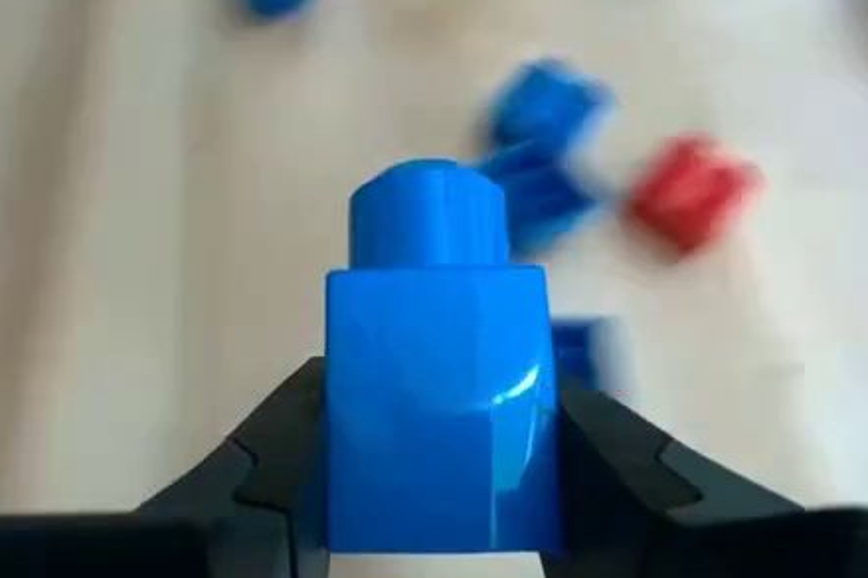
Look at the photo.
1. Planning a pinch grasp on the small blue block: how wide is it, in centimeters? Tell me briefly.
The physical width of the small blue block comes out to 3.0 centimeters.
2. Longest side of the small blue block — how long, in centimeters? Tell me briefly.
A ruler laid along the small blue block would read about 5.6 centimeters.
